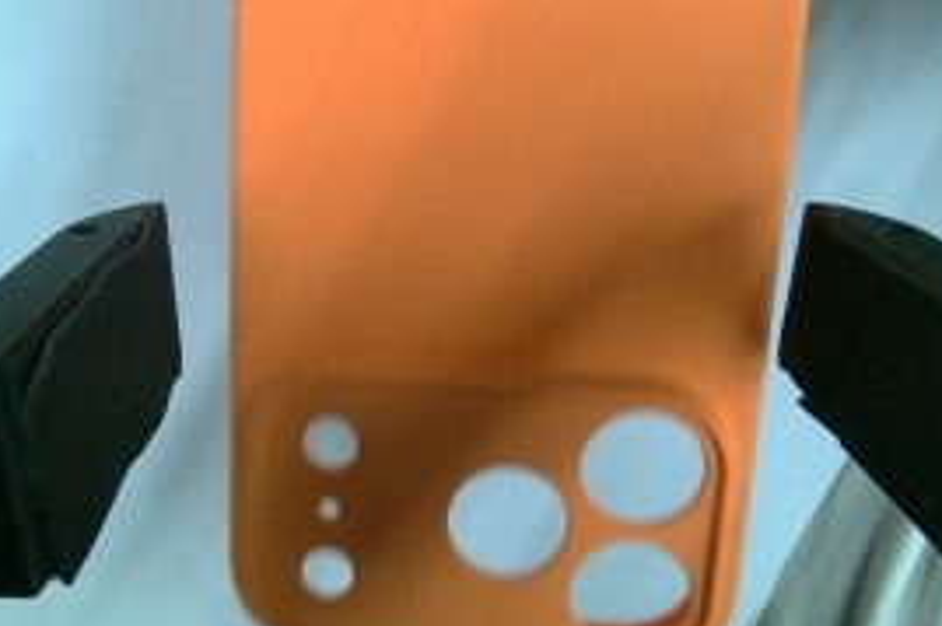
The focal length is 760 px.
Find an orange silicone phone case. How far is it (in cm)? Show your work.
Position in the image: (523, 22)
Opposite edges: (236, 235), (775, 248)
Size in the image = √((775 - 236)² + (248 - 235)²) = 539 px
Real size ≈ 7.0 cm
Distance = focal length × real size / size in the image = 760 × 7.0 / 539 = 9.9 cm
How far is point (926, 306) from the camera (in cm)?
6.9
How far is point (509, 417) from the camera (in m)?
0.103
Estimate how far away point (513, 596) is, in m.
0.096
